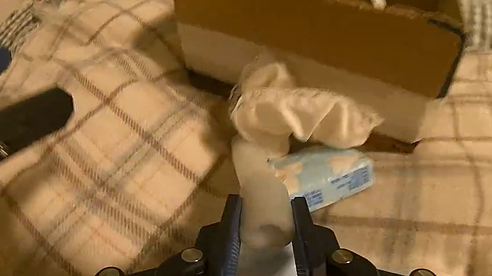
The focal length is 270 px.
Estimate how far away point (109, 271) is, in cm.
6.2
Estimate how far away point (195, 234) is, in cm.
15.7
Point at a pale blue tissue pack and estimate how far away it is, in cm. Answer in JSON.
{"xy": [324, 174], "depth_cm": 15.0}
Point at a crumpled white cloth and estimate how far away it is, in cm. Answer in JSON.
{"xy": [302, 111], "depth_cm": 16.1}
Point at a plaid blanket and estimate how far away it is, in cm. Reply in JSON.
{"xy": [89, 123], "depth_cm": 16.3}
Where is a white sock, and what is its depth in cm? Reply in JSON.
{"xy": [266, 225], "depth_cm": 9.9}
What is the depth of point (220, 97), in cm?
23.6
